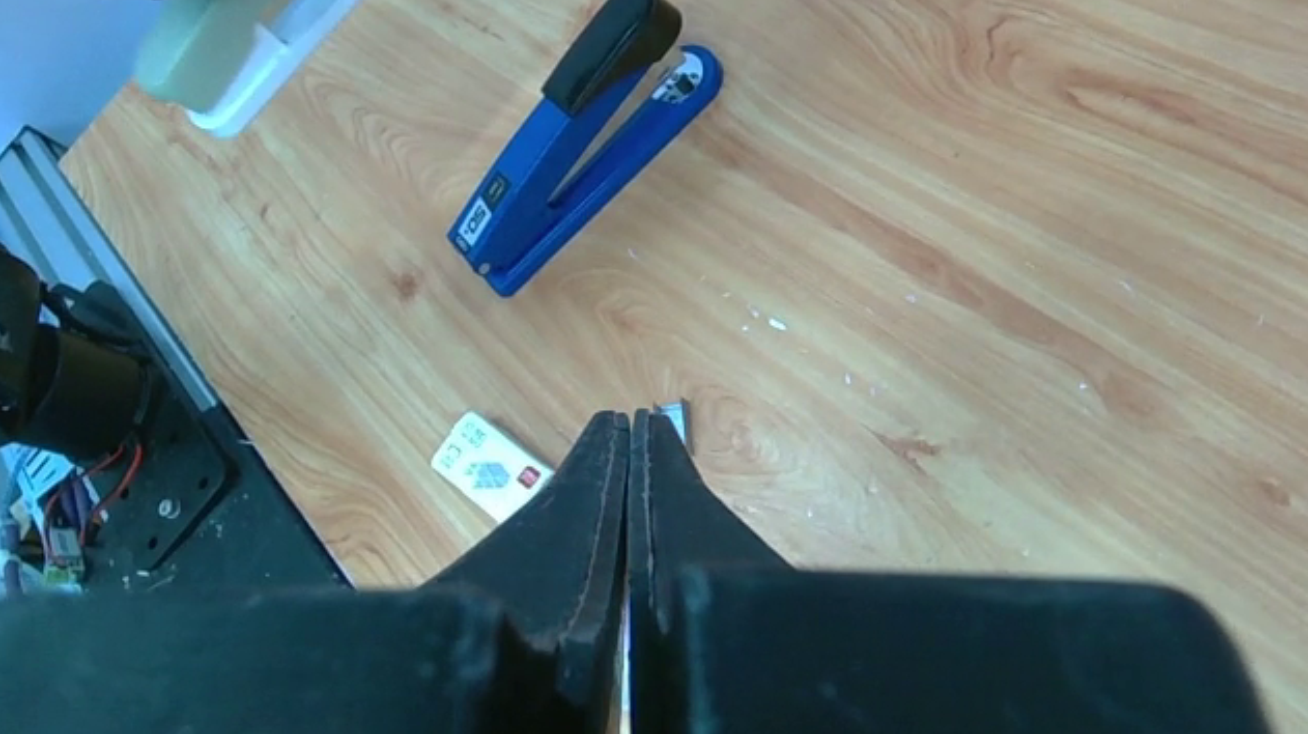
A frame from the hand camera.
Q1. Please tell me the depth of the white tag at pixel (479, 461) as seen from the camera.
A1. Approximately 38 cm.

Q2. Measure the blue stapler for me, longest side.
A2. Approximately 14 cm.

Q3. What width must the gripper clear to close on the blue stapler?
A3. Approximately 6 cm.

